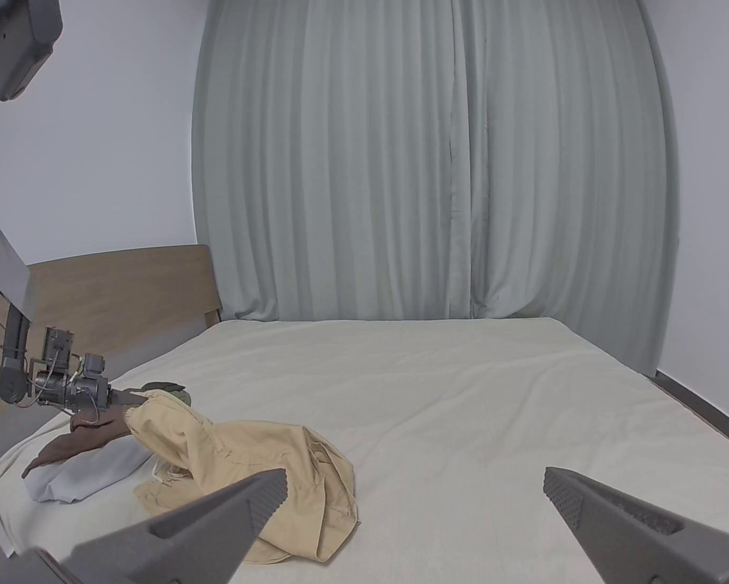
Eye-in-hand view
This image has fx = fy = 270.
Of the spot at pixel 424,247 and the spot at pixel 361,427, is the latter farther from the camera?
no
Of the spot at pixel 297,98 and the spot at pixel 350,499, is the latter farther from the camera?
no
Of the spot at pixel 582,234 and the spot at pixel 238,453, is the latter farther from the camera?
no
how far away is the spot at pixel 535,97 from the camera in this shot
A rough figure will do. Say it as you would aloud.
one hundred eleven centimetres
